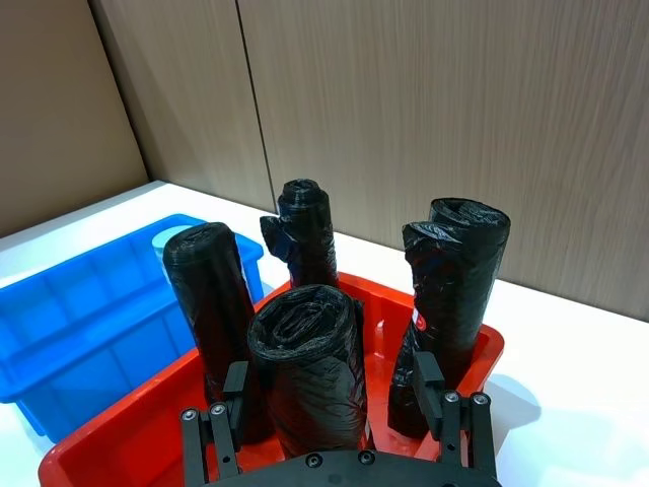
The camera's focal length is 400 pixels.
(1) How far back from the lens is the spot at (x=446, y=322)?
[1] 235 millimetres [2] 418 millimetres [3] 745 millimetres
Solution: [1]
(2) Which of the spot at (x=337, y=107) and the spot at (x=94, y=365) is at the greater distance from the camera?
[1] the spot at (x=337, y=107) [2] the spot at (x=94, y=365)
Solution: [1]
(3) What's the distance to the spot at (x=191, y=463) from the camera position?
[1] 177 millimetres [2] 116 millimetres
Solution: [2]
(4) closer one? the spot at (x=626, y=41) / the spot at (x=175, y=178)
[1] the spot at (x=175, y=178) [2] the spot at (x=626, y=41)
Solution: [2]
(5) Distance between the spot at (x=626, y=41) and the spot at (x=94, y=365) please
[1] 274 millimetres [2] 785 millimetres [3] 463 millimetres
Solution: [3]
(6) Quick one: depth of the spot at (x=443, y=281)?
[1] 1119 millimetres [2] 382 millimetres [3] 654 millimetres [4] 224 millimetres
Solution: [4]
